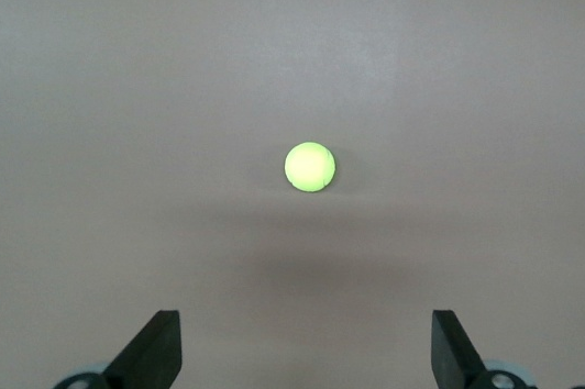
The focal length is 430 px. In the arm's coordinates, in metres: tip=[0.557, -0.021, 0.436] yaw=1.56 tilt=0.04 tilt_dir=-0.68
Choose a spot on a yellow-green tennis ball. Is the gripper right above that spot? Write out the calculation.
Yellow-green tennis ball: at (310, 165)
Going straight down, the gripper lands at: (334, 167)
Offset right in the picture ~ -0.030 m
Offset up in the picture ~ 0.006 m
Picture right, in the arm's axes = (cos(yaw), sin(yaw)) = (cos(1.56), sin(1.56)) = (0.011, 1.000)
Picture up, in the arm's axes = (-sin(yaw), cos(yaw)) = (-1.000, 0.011)
Move = offset right * picture right + offset up * picture up = -0.030 * (0.011, 1.000) + 0.006 * (-1.000, 0.011) = (-0.006, -0.030) m
New position = tip + move = (0.557, -0.021) + (-0.006, -0.030) = (0.551, -0.051) m
Distance to move = sqrt((-0.006)**2 + (-0.030)**2) = 0.031 m
Lined up (within 0.02 m)? 0.031 >= 0.02, so no
